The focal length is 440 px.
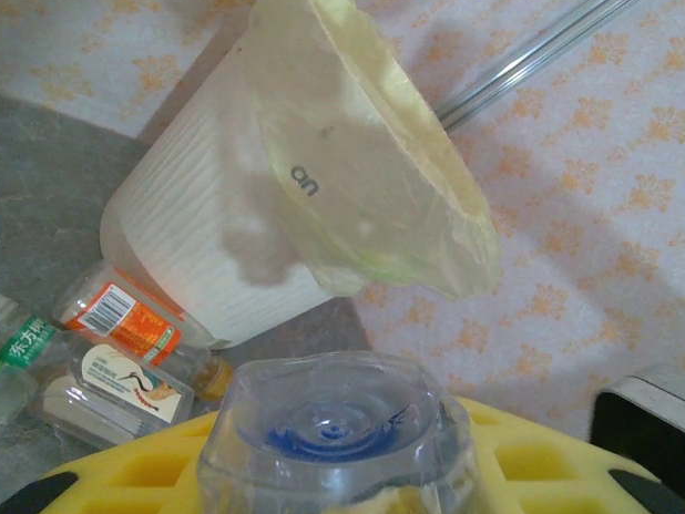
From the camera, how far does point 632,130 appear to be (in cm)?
59.3

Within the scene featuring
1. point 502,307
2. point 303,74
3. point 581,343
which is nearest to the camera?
point 303,74

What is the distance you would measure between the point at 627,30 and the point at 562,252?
0.312 metres

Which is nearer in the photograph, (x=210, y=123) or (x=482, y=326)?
(x=210, y=123)

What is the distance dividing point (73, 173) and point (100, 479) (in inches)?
18.02

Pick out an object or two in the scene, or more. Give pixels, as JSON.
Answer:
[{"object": "bottle", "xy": [334, 438]}]

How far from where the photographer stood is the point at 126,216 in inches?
15.47

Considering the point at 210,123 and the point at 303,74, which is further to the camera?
the point at 210,123

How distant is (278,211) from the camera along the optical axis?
12.40 inches

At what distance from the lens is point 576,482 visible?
0.059 m

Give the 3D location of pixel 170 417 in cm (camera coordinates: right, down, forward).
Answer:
(-12.9, 12.0, 32.1)

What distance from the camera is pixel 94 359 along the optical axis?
0.298 meters

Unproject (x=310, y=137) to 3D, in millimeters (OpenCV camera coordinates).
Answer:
(-21, -78, 285)

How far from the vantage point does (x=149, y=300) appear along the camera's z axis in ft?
1.166

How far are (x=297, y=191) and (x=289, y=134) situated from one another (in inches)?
1.49

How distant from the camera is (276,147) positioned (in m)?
0.297

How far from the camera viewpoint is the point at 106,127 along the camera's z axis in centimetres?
50.5

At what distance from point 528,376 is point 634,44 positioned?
1.577ft
